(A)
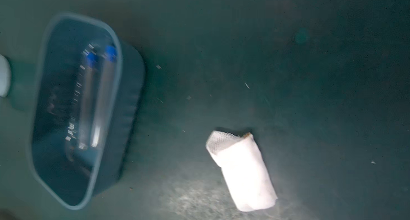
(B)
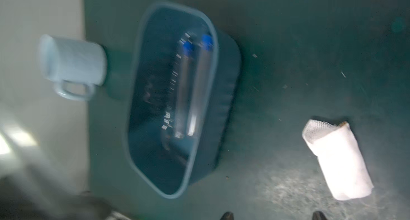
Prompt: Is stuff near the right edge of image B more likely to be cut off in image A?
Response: no

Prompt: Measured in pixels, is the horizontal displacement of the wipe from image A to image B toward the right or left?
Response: right

